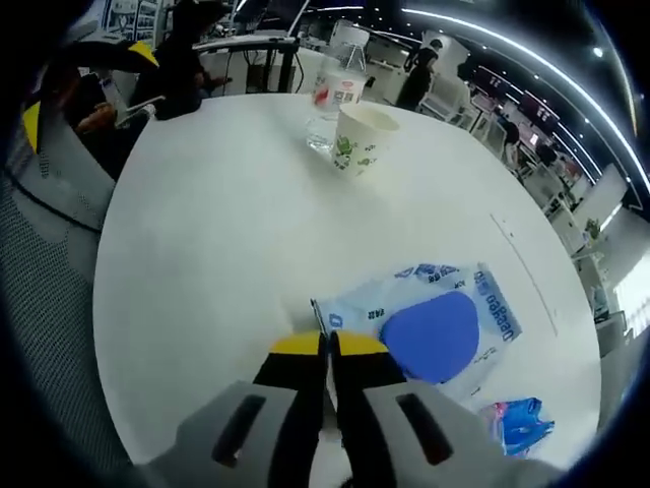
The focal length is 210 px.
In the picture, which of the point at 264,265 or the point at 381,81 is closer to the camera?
the point at 264,265

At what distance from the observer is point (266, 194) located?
8.17 inches

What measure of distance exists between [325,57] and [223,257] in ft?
0.837

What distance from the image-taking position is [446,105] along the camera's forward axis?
2.041m

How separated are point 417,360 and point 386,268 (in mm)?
86

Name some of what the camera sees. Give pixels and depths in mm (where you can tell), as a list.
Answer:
- paper cup [363,142]: 204 mm
- small blue packet [518,425]
- clear water bottle [330,102]
- round white table [223,234]: 168 mm

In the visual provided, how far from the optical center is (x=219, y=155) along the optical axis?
0.231 metres

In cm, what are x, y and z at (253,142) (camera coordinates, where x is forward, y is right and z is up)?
(26.1, -10.3, 13.3)

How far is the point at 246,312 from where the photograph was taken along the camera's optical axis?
0.446 ft

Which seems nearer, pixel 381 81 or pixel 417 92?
pixel 417 92

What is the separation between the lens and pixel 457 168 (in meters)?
0.399

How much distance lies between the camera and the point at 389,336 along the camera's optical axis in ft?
0.460

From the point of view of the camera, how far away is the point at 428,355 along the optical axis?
0.436ft

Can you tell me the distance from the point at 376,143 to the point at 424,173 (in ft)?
0.539

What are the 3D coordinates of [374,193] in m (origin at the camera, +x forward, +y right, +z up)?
(0.250, 0.055, 0.055)

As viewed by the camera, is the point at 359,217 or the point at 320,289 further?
the point at 359,217

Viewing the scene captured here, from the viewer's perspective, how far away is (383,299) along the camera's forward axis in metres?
0.160

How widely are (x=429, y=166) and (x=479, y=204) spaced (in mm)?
123
